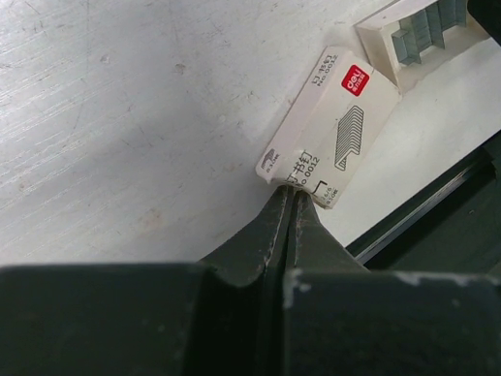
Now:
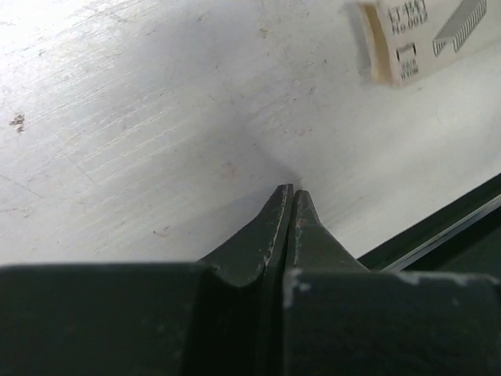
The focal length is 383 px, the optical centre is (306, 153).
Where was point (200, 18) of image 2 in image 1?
[103, 58]
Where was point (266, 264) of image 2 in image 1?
on the gripper
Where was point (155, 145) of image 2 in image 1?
[63, 201]
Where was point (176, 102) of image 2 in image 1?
[84, 152]
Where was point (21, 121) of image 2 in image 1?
out of view
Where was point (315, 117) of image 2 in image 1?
[244, 151]
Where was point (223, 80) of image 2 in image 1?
[138, 123]
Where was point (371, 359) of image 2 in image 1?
on the gripper
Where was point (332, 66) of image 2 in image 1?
[260, 97]
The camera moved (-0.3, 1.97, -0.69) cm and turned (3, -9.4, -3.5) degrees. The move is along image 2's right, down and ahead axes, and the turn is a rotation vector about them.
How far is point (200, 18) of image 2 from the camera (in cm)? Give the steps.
Same point in image 1: (103, 58)
Lens distortion: small
Without the rotation = (103, 58) rotated by (-3, 9.4, 3.5) degrees = (184, 75)
Shift in y = 75 - 18 = 57 px
Pixels from centre = 75 - 153 = -78 px
Depth = (focal length × move down - pixels from centre × move ahead) / shift = (383 × 1.97 - (-78) × (-0.69)) / 57 = (754.51 - 53.82) / 57 = 700.69 / 57 = 12.3 cm
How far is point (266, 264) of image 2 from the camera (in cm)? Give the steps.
Same point in image 1: it moves with the camera, so can't triangulate
Depth by eye ≈ 7.7 cm
